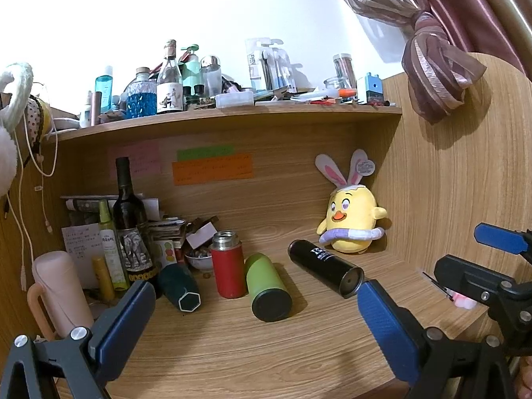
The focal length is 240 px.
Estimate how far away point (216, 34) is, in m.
0.553
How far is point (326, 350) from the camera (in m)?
0.296
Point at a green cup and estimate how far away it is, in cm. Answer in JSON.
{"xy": [266, 287], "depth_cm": 37.8}
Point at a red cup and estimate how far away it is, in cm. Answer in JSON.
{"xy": [228, 270], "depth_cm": 44.8}
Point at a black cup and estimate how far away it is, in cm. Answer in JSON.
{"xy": [326, 268], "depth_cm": 45.1}
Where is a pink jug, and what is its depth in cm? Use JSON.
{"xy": [59, 294], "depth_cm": 27.5}
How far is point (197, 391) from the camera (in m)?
0.237
